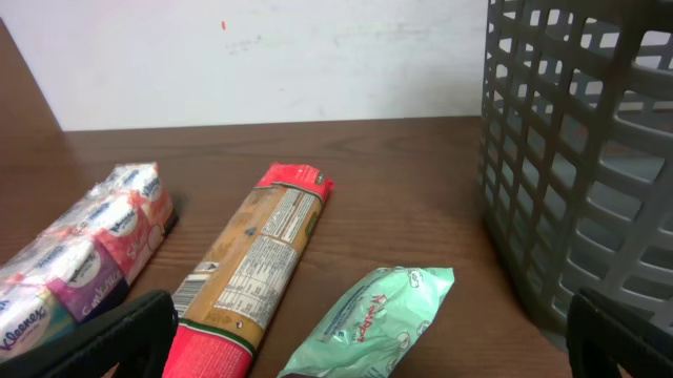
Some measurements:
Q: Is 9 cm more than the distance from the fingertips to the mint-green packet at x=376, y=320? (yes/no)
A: no
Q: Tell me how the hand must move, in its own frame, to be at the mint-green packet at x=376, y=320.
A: 2.6 cm to the right, then 10.4 cm down, then 9.3 cm forward
